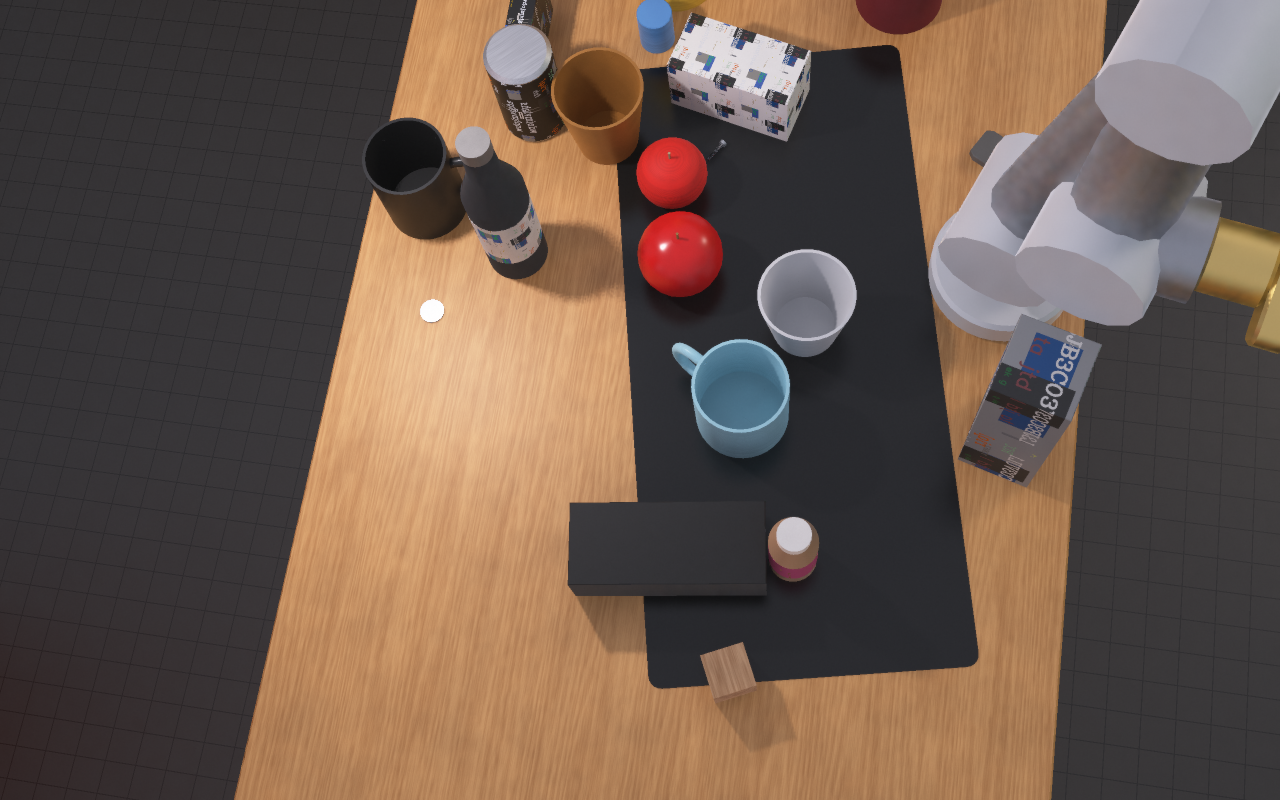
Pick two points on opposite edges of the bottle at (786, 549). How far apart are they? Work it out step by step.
Physical size: about 4.3 cm
Opposite edges: (768, 549), (818, 549)
Size in the image = 818 - 768 = 50 px
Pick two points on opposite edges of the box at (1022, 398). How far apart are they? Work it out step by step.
Physical size: about 6.8 cm
Opposite edges: (989, 385), (1071, 419)
Size in the image = sqrt((1071 - 989)^2 + (419 - 385)^2) = 89 px
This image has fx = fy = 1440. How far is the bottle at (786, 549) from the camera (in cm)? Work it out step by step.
Distance = focal length * physical size / size in the image = 1440 * 4.3 / 50 = 123.8 cm
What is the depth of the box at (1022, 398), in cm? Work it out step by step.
Distance = focal length * physical size / size in the image = 1440 * 6.8 / 89 = 110.0 cm
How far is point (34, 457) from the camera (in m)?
2.146
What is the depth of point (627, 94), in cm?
143.5
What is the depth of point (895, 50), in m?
1.471
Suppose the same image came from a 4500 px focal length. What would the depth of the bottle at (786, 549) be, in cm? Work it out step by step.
Distance = focal length * physical size / size in the image = 4500 * 4.3 / 50 = 387.0 cm
